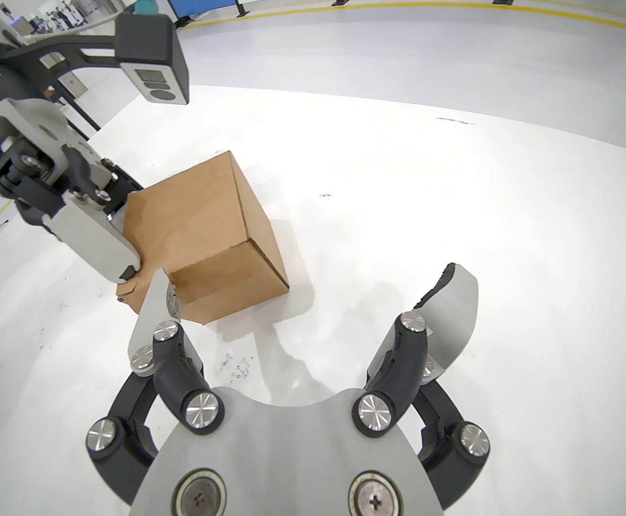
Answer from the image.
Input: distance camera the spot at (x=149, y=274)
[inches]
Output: ~5.2 in.
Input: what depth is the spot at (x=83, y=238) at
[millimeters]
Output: ~123 mm.
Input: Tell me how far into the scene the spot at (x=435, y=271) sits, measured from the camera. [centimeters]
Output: ~16.3 cm.
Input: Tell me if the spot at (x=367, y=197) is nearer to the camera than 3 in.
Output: No.
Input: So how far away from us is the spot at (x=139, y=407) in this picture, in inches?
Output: ~2.9 in.
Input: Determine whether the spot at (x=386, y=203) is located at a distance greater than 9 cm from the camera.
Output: Yes.
